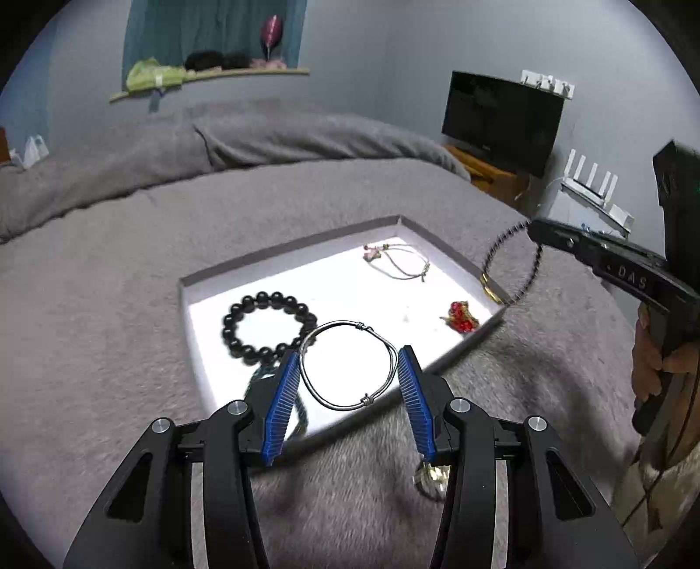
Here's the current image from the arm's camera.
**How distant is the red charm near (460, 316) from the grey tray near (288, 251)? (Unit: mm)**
about 197 mm

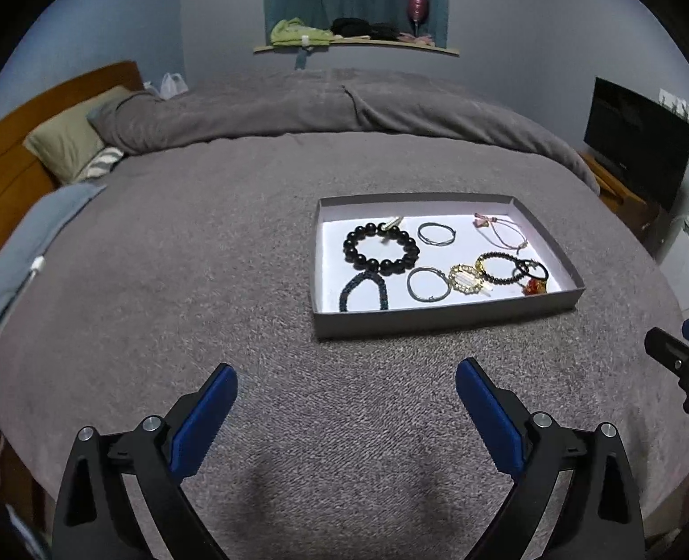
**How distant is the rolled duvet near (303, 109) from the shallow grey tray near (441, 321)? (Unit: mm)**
about 715 mm

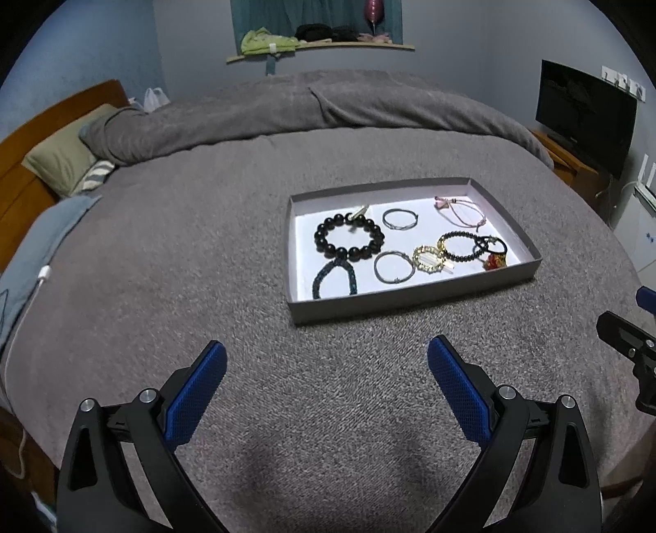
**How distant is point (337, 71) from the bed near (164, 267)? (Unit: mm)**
about 1254 mm

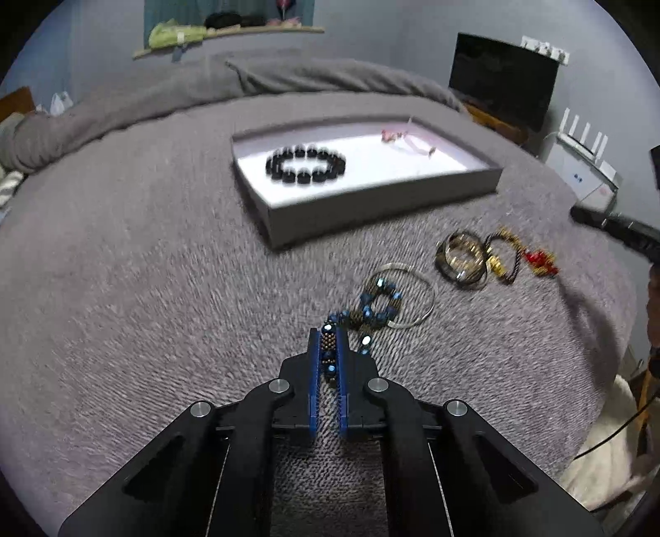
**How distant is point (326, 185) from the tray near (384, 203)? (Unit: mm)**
about 76 mm

